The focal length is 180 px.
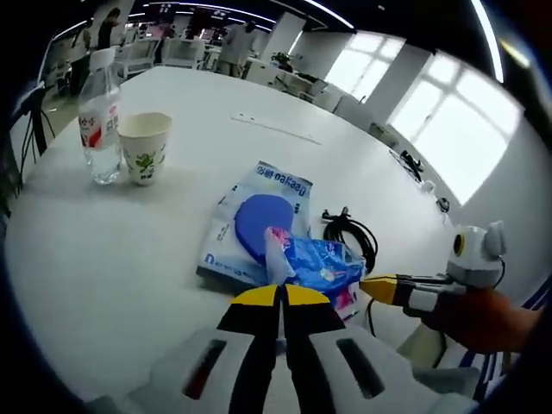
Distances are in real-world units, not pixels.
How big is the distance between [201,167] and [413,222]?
2.156 feet

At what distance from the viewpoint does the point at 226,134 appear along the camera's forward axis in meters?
0.357

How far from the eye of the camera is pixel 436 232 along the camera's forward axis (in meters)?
0.622

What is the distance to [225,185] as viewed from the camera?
0.265 metres

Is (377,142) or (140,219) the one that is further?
(377,142)

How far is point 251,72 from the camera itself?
2.387 m

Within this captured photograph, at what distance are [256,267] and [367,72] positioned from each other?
418.0cm

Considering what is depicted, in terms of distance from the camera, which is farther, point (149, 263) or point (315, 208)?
point (315, 208)

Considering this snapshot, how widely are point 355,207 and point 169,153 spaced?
1.278 ft

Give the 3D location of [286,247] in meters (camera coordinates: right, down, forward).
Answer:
(0.004, 0.034, 0.148)

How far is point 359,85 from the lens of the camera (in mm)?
2959

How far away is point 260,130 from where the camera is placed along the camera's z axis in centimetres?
43.3

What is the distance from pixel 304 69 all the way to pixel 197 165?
5798 mm

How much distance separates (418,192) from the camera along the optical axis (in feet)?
2.906

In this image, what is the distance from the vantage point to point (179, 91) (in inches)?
16.89

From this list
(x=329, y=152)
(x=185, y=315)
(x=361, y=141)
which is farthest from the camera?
(x=361, y=141)

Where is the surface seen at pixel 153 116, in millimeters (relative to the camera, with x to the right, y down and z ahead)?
(-170, -118, 175)
